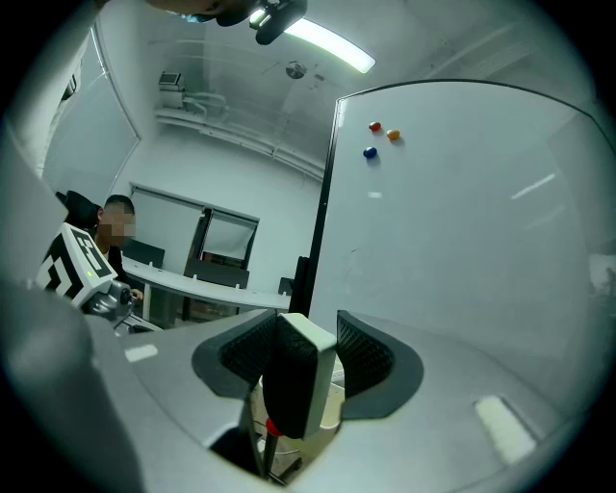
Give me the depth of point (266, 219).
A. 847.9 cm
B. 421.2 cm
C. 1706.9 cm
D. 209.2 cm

D.

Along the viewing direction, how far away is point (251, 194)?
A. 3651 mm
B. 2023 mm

B.

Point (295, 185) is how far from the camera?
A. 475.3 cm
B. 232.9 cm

B.

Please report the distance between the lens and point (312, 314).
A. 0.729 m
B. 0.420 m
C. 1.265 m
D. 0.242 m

D.

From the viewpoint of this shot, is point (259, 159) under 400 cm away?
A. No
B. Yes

B.

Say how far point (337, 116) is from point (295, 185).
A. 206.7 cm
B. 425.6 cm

A.

